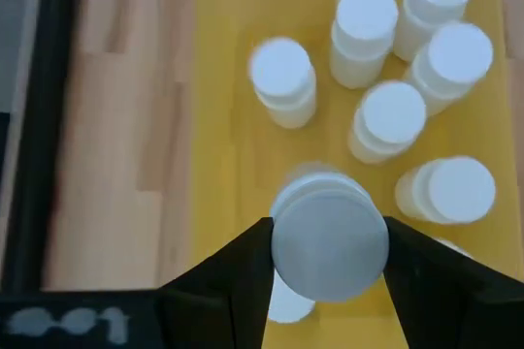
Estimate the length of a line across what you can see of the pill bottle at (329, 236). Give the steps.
True size ≈ 3.4 cm
Endpoints: (272, 239), (387, 234)
Size in the image = √((387 − 272)² + (239 − 234)²) = 115 px
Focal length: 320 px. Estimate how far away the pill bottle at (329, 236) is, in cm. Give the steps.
Depth = focal length × true size / size in the image = 320 × 3.4 / 115 = 9.5 cm
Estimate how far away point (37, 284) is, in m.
0.251
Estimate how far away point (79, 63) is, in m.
0.271
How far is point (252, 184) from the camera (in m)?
0.249
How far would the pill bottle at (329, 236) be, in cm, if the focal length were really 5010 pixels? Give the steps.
Depth = focal length × true size / size in the image = 5010 × 3.4 / 115 = 148.1 cm
